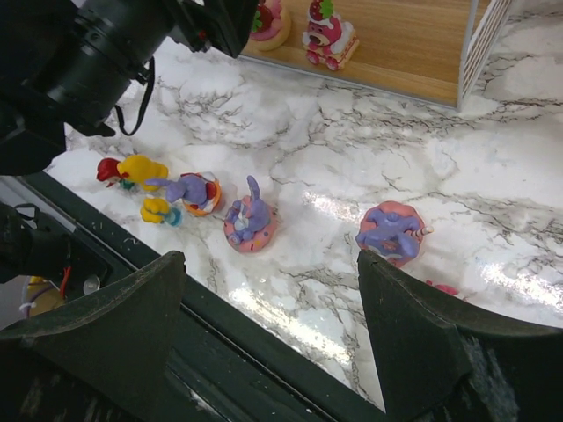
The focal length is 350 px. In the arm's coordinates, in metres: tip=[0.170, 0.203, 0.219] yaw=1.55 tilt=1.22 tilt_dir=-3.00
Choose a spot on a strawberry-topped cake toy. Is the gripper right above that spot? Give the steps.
Strawberry-topped cake toy: pixel (331, 41)
Where the gripper would land: (362, 294)
Offset right in the image ~ 0.000 m
Offset up in the image ~ 0.249 m
Image right, in the arm's axes = (cos(yaw), sin(yaw)) = (cos(1.55), sin(1.55)) = (0.021, 1.000)
Image up, in the arm's axes = (-sin(yaw), cos(yaw)) = (-1.000, 0.021)
Move = offset right * image right + offset up * image up = 0.000 * (0.021, 1.000) + 0.249 * (-1.000, 0.021) = (-0.249, 0.005) m
New position = tip + move = (0.170, 0.203) + (-0.249, 0.005) = (-0.079, 0.208) m
Distance to move = sqrt((-0.249)**2 + 0.005**2) = 0.249 m
Lined up (within 0.02 m)? 0.249 >= 0.02, so no
